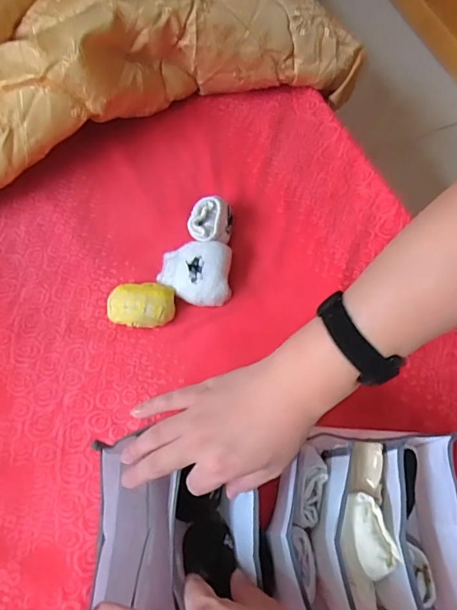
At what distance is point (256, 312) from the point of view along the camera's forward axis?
0.58 m

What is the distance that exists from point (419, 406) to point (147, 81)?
0.54 metres

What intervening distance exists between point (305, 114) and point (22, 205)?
1.440 feet

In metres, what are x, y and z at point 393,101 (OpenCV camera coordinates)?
(0.486, -0.600, 1.346)

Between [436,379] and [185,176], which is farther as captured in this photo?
[185,176]

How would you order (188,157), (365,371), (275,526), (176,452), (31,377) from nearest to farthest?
(365,371) < (176,452) < (275,526) < (31,377) < (188,157)

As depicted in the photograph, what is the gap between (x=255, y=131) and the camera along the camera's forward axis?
0.70 meters

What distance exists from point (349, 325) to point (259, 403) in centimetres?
9.1

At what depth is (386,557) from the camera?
398 mm

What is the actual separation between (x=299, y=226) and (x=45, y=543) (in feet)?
1.60

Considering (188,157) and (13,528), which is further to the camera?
(188,157)

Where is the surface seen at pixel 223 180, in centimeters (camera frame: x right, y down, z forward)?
(-0.8, -17.5, 64.4)

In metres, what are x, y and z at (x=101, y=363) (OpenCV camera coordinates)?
(-0.152, 0.070, 0.546)

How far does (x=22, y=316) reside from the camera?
0.57 meters

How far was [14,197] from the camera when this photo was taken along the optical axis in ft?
2.06

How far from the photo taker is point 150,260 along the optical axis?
604 millimetres

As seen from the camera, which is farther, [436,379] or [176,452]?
[436,379]

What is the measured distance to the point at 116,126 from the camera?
2.184 ft

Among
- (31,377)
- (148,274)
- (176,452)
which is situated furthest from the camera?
(148,274)

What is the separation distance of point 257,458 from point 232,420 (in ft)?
0.11

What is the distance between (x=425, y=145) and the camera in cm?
139.5

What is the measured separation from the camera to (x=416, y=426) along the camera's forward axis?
0.54 metres

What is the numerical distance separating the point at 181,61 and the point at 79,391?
0.47 metres
